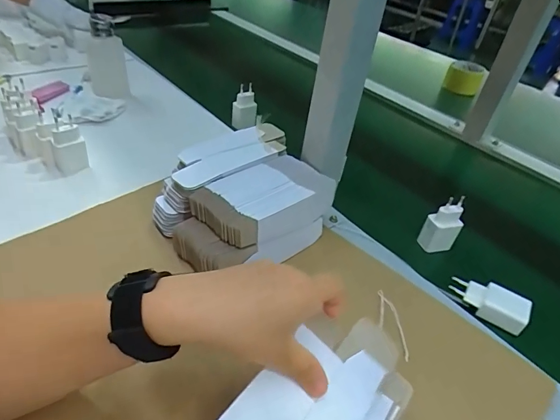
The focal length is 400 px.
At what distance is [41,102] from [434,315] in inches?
27.78

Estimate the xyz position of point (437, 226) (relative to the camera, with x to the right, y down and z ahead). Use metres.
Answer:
(0.197, 0.020, 0.512)

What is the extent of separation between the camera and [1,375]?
24.6 cm

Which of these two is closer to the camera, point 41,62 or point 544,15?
point 544,15

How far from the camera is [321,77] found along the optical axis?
44.8cm

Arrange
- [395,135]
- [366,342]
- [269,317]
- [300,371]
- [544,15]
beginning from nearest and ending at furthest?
[269,317]
[300,371]
[366,342]
[544,15]
[395,135]

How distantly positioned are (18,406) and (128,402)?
3.02 inches

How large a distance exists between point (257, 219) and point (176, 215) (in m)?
0.106

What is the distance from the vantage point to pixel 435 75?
1343mm

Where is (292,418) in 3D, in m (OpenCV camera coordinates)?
(0.008, 0.138, 0.265)

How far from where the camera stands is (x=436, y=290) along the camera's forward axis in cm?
47.9

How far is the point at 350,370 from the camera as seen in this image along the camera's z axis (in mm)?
298

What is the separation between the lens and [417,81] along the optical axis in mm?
1338

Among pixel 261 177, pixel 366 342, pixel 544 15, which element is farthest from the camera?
pixel 544 15

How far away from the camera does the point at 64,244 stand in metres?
0.456

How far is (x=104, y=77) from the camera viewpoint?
0.794 metres

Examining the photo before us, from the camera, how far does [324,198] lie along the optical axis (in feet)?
1.560

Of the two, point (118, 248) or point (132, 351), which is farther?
point (118, 248)

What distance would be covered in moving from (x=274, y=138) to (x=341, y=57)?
0.138 meters

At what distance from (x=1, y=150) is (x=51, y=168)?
0.072 metres

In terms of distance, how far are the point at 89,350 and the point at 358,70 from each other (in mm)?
374

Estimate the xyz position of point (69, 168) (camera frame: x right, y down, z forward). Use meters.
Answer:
(-0.298, -0.059, 0.550)

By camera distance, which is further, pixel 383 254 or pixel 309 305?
pixel 383 254
